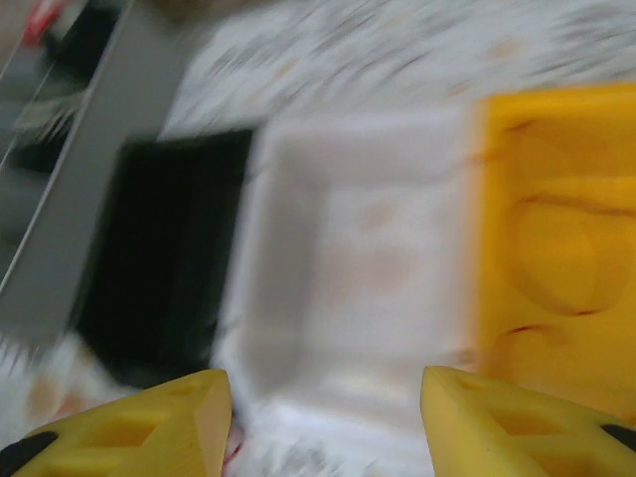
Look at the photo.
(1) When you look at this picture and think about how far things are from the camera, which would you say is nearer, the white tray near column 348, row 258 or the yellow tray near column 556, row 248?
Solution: Going with the yellow tray.
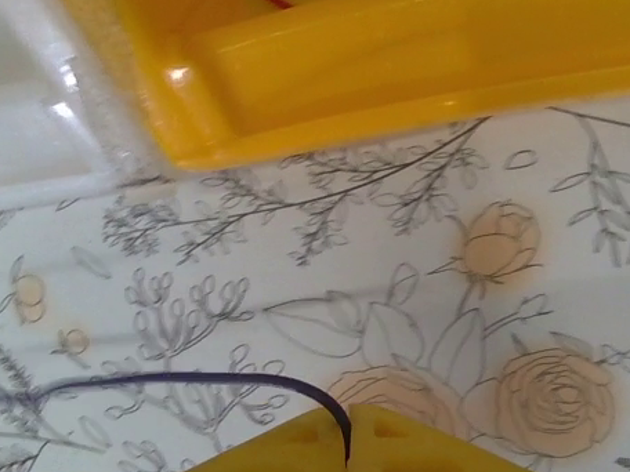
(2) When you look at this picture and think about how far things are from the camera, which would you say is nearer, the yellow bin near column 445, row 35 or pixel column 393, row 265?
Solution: Going with the yellow bin near column 445, row 35.
